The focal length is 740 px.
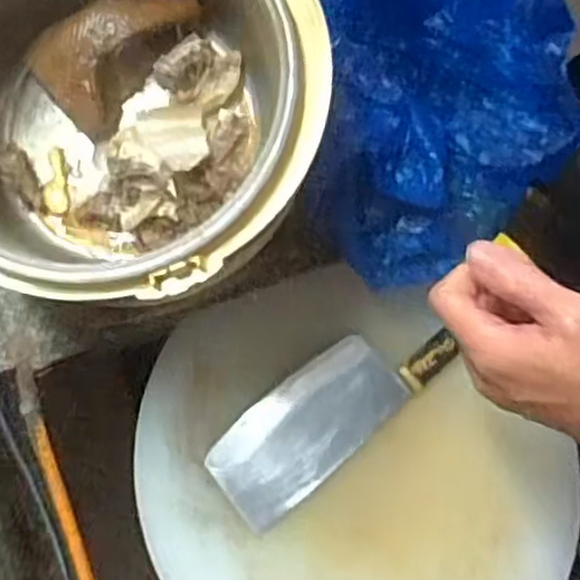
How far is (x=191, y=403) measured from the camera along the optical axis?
2.242 feet

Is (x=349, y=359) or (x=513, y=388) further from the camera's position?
(x=349, y=359)

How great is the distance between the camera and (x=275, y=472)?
26.79 inches

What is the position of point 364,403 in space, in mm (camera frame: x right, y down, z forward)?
(64, 95, 694)

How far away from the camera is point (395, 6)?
0.554 meters

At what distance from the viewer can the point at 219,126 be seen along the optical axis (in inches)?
20.49

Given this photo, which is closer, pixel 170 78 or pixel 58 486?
pixel 170 78

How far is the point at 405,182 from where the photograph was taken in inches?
21.11

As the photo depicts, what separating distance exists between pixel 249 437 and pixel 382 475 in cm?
11.9

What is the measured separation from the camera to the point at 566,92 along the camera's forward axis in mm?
597

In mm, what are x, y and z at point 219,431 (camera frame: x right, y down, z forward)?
(-64, 119, 680)

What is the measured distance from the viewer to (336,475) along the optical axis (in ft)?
2.263

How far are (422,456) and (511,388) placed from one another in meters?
0.311

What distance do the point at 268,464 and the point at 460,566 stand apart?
6.90 inches

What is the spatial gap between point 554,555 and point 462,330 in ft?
1.163

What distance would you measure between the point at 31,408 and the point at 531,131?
1.745ft

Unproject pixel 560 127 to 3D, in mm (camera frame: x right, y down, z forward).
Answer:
(218, -133, 600)

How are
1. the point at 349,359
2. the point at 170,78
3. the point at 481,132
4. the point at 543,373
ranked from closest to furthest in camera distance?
the point at 543,373, the point at 170,78, the point at 481,132, the point at 349,359

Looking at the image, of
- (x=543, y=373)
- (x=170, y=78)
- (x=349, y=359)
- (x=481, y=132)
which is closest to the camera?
(x=543, y=373)

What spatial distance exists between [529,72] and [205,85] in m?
0.267

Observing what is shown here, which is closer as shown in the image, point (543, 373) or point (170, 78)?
point (543, 373)

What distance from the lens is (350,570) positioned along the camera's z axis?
2.207 ft

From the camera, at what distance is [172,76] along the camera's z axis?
510 millimetres
